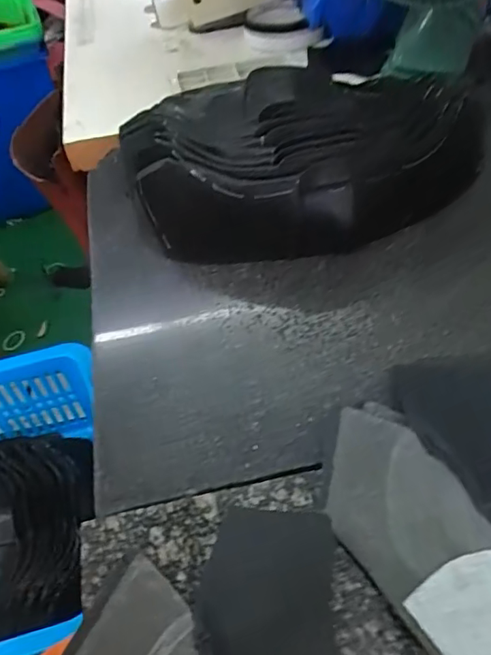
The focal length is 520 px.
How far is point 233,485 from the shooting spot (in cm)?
28.6

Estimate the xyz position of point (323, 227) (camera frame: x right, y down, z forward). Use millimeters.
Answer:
(55, -70, 365)

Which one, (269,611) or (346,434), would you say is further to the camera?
(346,434)

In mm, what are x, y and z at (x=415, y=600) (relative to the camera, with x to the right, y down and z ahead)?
(74, 119, 228)

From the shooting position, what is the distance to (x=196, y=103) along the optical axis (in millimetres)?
422

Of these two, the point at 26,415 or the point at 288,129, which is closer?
the point at 288,129

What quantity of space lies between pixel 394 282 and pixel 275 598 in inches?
8.59

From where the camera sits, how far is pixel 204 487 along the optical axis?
0.287 metres

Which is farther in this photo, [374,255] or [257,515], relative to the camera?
[374,255]

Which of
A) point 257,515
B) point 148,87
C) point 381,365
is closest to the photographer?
point 257,515

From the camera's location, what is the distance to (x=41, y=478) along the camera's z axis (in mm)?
798

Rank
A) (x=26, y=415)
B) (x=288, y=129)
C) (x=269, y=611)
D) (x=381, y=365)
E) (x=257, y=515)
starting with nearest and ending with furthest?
(x=269, y=611) < (x=257, y=515) < (x=381, y=365) < (x=288, y=129) < (x=26, y=415)

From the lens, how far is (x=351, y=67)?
557 millimetres

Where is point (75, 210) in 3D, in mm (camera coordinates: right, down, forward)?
(-212, -146, 652)

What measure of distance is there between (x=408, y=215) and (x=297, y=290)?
101mm

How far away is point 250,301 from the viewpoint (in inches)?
14.32

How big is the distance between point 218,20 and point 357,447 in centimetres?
57.5

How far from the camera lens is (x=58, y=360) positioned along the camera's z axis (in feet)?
2.613

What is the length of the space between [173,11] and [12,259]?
1.088 meters

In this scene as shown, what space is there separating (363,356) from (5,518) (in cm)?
66.8

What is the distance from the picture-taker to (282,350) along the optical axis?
33.9 cm

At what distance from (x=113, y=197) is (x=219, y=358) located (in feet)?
0.612

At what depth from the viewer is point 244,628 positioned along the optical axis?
0.234m
